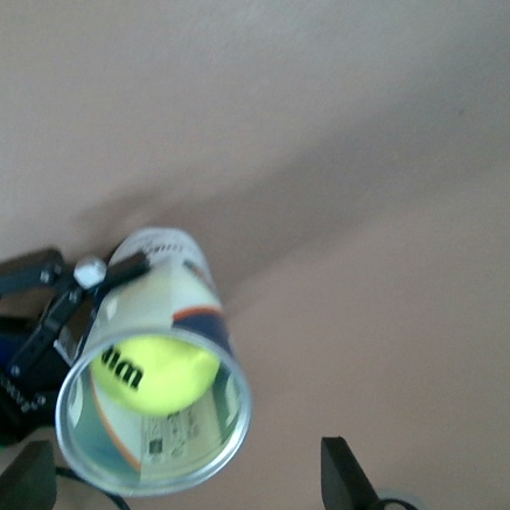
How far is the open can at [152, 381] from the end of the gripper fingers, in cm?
6.5 cm
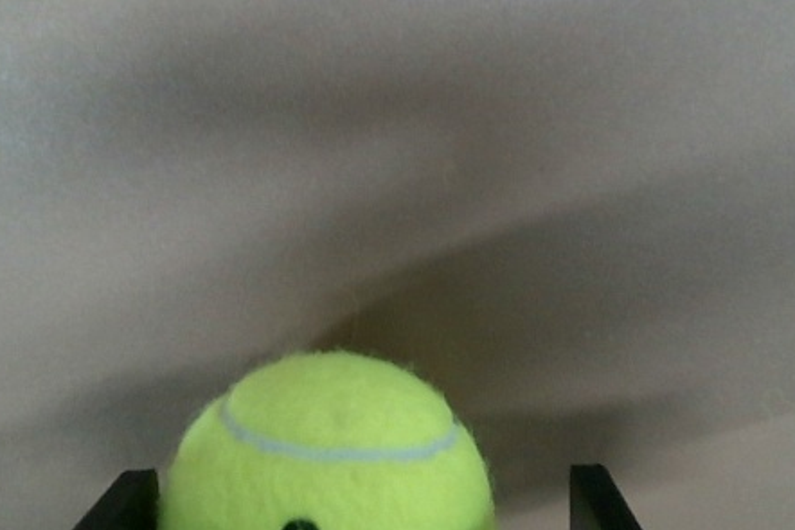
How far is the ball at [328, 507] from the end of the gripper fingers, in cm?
4.8 cm
